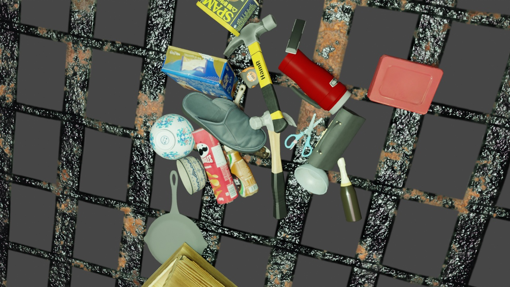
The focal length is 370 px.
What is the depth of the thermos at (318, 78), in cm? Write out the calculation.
Opposite edges: (285, 56), (343, 105)
Physical size parallel to the image plane ≈ 20.9 cm
Apparent size = √((343 − 285)² + (105 − 56)²) = 76 px
Depth = focal length × physical size / apparent size = 370 × 20.9 / 76 = 101.7 cm
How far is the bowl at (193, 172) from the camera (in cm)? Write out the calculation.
Opposite edges: (185, 157), (199, 190)
Physical size parallel to the image plane ≈ 10.9 cm
Apparent size = √((199 − 185)² + (190 − 157)²) = 36 px
Depth = focal length × physical size / apparent size = 370 × 10.9 / 36 = 112.0 cm
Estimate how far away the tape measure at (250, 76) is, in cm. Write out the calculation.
Opposite edges: (245, 68), (254, 87)
Physical size parallel to the image plane ≈ 6.0 cm
Apparent size = √((254 − 245)² + (87 − 68)²) = 21 px
Depth = focal length × physical size / apparent size = 370 × 6.0 / 21 = 105.7 cm
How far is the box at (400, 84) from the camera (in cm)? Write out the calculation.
Opposite edges: (373, 75), (435, 92)
Physical size parallel to the image plane ≈ 17.0 cm
Apparent size = √((435 − 373)² + (92 − 75)²) = 64 px
Depth = focal length × physical size / apparent size = 370 × 17.0 / 64 = 98.3 cm
